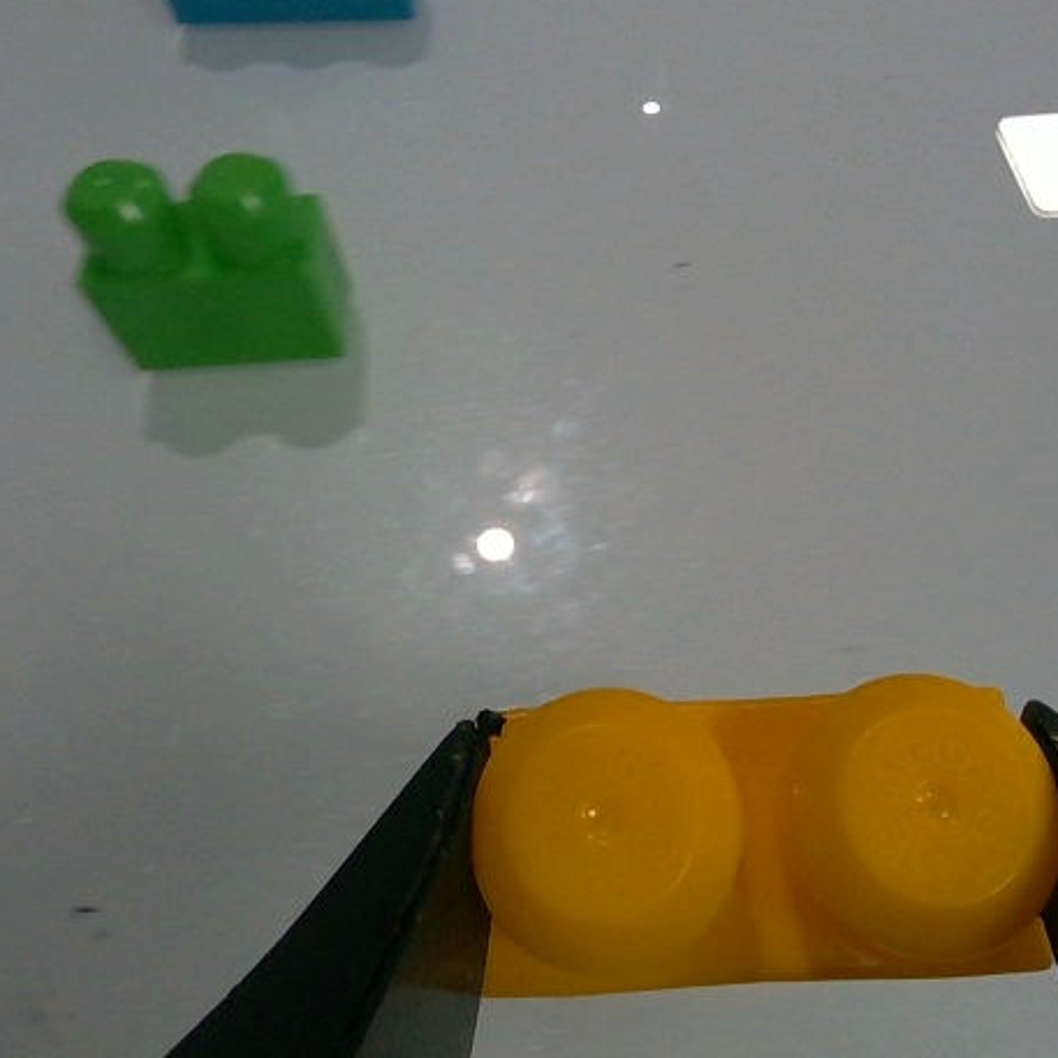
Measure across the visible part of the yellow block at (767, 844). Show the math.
True size ≈ 2.9 cm
Opposite edges: (761, 699), (774, 981)
Size in the image = √((774 - 761)² + (981 - 699)²) = 282 px
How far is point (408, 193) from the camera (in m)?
0.33
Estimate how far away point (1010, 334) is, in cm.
30.5
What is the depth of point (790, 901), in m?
0.09
